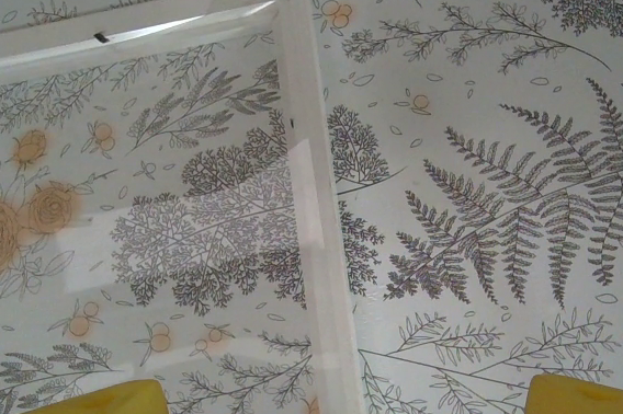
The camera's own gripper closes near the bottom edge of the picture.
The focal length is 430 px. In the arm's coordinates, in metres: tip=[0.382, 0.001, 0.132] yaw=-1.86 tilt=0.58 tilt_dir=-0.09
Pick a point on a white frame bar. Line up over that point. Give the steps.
White frame bar: pixel (224, 11)
Where the gripper would land: (375, 339)
Gap right in the picture: about -0.077 m
Gap up in the picture: about 0.179 m
Picture right, in the arm's axes = (cos(yaw), sin(yaw)) = (cos(-1.86), sin(-1.86)) = (-0.285, -0.958)
Picture up, in the arm's axes = (-sin(yaw), cos(yaw)) = (0.958, -0.285)
Move = gap right * picture right + gap up * picture up = -0.077 * (-0.285, -0.958) + 0.179 * (0.958, -0.285) = (0.193, 0.023) m
Goal = tip + move = (0.382, 0.001) + (0.193, 0.023) = (0.575, 0.024) m
Length of the move = sqrt(0.193^2 + 0.023^2) = 0.194 m
Lined up before the move (within 0.02 m)? 0.194 >= 0.02, so no
